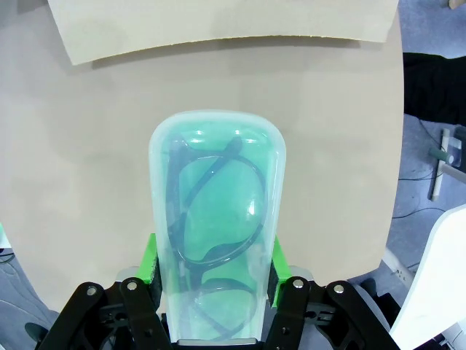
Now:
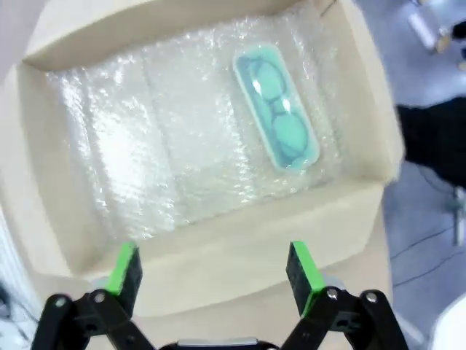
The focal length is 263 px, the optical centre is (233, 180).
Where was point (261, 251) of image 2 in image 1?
out of view
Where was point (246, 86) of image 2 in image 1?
out of view
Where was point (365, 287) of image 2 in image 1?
[379, 107]
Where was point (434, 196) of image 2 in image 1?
[420, 139]
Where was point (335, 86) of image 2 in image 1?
out of view
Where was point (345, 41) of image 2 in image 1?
out of view
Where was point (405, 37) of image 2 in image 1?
out of view
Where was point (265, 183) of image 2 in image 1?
out of view
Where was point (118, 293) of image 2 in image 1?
on the gripper
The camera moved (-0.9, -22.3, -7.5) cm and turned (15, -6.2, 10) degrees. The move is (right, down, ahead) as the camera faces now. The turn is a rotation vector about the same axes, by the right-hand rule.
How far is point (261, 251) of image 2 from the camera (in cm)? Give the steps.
Match in image 1: out of view, so can't triangulate
Depth ≈ 26.0 cm
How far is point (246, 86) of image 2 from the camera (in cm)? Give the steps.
Match in image 1: out of view, so can't triangulate
Depth ≈ 29.7 cm
